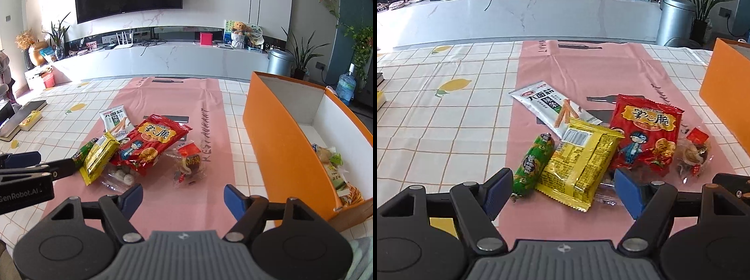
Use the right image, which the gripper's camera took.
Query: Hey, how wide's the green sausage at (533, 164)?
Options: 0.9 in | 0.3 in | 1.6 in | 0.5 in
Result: 0.9 in
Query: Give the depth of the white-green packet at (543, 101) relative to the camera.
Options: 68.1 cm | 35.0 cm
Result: 35.0 cm
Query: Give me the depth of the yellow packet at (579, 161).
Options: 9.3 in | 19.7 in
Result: 9.3 in
